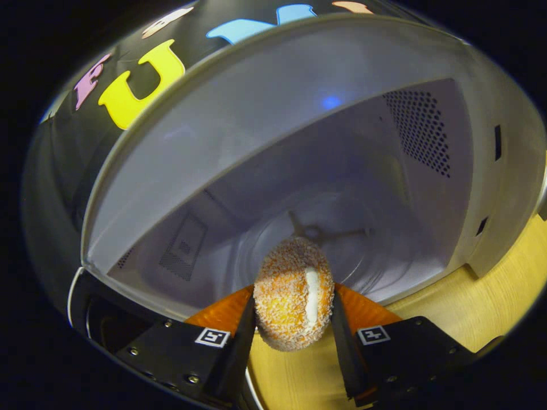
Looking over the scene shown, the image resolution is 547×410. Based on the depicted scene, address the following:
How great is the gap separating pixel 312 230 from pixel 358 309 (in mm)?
169

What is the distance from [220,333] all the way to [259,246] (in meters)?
0.216

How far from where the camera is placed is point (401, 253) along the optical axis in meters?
0.153

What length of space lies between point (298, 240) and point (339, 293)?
55 mm

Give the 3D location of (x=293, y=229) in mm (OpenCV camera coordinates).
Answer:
(29, 43, 271)

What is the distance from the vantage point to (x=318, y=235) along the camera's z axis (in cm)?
23.9

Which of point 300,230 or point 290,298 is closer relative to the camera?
point 290,298

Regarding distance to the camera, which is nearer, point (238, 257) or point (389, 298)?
point (389, 298)

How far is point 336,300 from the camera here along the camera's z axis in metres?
0.101

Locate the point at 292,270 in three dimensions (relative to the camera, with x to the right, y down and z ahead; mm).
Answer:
(12, 49, 113)

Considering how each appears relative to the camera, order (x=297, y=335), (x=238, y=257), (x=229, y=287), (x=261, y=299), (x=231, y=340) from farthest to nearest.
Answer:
(x=238, y=257) → (x=229, y=287) → (x=261, y=299) → (x=297, y=335) → (x=231, y=340)

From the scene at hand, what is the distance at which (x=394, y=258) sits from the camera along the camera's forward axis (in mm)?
155

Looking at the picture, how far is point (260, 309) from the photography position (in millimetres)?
105

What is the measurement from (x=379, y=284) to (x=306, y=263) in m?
0.100

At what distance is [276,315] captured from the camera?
0.320 feet

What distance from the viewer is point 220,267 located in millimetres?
256

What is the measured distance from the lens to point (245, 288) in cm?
13.0

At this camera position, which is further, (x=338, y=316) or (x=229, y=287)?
(x=229, y=287)

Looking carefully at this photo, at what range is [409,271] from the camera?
133mm

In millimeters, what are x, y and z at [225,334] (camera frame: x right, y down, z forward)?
(-26, 71, 65)

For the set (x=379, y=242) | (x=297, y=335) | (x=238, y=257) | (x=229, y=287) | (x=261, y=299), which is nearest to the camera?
(x=297, y=335)

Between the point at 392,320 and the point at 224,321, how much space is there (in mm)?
96

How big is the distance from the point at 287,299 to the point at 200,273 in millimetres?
171
